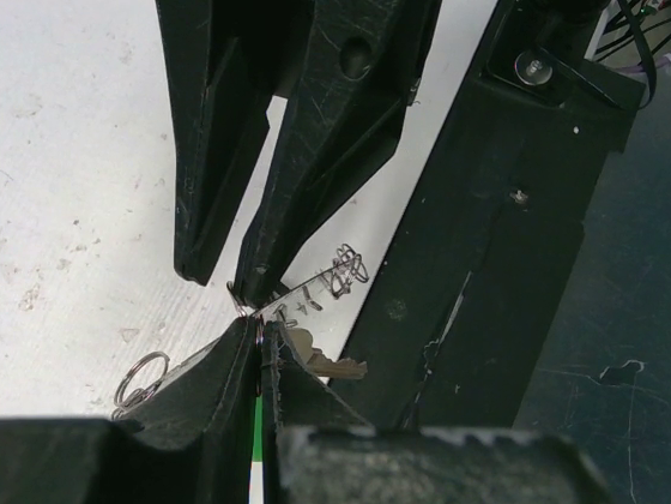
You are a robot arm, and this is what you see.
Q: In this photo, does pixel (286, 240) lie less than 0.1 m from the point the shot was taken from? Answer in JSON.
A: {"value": false}
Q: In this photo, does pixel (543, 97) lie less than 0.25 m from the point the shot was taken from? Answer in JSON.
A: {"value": false}
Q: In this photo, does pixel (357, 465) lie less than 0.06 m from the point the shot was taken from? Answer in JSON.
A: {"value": true}
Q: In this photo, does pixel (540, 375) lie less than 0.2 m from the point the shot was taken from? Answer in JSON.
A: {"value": false}
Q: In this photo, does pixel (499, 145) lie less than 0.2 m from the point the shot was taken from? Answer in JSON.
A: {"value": false}
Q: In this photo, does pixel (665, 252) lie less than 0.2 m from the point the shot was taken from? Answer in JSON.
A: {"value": false}
